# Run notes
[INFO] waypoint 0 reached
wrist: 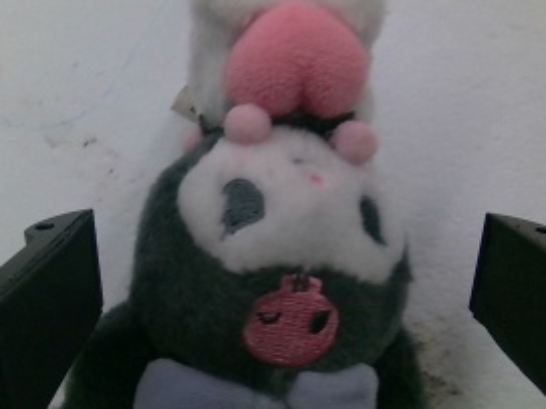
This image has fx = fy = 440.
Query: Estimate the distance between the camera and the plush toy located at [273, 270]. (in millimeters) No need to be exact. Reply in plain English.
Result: Approximately 80mm.
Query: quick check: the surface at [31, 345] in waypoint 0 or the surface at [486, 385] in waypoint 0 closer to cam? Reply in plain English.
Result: It looks like the surface at [31, 345] in waypoint 0 is nearer.
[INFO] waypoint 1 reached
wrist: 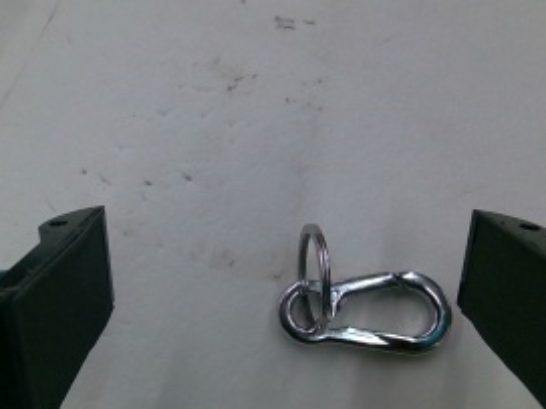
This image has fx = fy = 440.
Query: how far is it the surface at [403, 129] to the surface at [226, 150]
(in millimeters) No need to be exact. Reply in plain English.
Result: approx 61mm
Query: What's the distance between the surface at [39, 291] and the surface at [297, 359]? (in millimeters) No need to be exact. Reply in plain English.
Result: It's about 82mm.
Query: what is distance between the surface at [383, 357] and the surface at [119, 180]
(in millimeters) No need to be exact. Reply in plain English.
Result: Best guess: 104mm.
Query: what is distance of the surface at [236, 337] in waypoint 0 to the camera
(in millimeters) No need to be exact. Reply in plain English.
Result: 81mm from the camera.
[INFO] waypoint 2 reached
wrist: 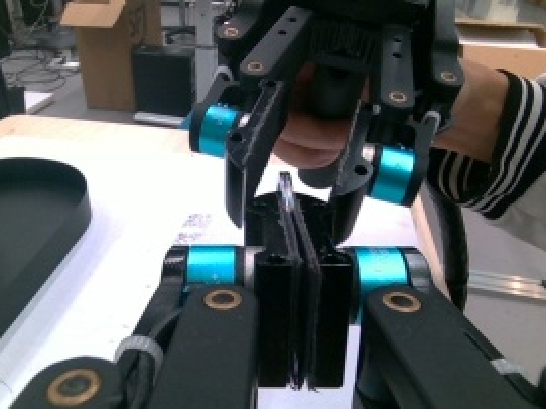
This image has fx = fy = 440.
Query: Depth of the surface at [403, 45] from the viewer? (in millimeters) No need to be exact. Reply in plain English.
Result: The depth is 162mm.
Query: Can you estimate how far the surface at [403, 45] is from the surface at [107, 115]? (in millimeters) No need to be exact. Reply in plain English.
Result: Straight line: 2192mm.
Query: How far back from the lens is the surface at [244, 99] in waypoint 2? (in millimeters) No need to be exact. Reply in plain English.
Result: 151mm or so.
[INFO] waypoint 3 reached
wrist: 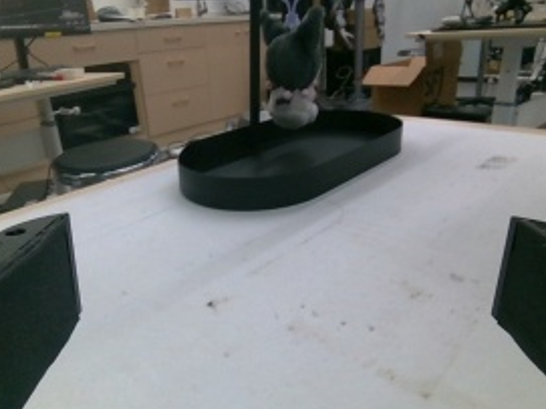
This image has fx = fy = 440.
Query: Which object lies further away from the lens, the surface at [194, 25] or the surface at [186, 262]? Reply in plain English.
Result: The surface at [194, 25].
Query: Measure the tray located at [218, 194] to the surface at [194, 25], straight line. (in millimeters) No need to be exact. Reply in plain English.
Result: Approximately 2898mm.
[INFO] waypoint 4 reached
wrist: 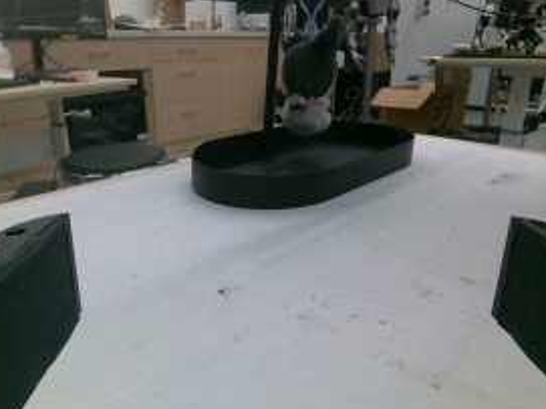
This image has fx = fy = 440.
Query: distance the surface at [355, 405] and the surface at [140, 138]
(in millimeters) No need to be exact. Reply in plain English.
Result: Straight line: 2941mm.
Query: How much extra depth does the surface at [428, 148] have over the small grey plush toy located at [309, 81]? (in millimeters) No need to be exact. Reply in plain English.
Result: By about 99mm.
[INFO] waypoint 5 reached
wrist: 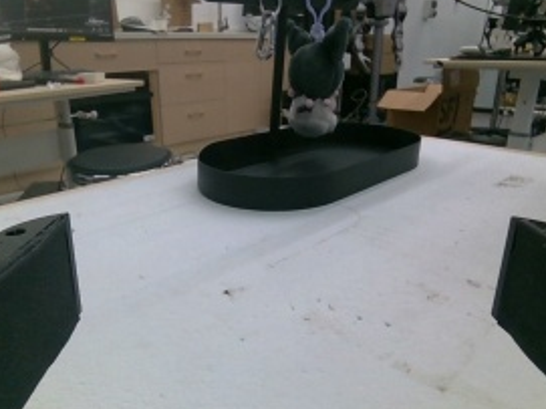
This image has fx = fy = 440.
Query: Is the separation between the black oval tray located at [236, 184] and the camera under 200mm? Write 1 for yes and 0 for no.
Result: 0
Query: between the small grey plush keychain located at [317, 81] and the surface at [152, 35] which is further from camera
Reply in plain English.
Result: The surface at [152, 35] sits farther back.
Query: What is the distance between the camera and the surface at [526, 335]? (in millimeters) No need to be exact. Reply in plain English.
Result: About 89mm from the camera.
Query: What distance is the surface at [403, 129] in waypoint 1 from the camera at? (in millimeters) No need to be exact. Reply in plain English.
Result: Its depth is about 152mm.
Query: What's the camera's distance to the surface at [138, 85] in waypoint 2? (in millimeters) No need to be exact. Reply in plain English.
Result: About 2090mm from the camera.
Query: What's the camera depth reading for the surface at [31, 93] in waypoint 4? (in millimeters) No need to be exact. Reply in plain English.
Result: 1339mm or so.
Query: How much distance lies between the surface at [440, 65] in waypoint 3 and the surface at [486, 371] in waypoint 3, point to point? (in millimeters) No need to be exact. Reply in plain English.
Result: About 2402mm, straight-line.
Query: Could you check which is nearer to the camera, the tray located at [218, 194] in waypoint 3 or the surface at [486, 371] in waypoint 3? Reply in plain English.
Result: Closer: the surface at [486, 371] in waypoint 3
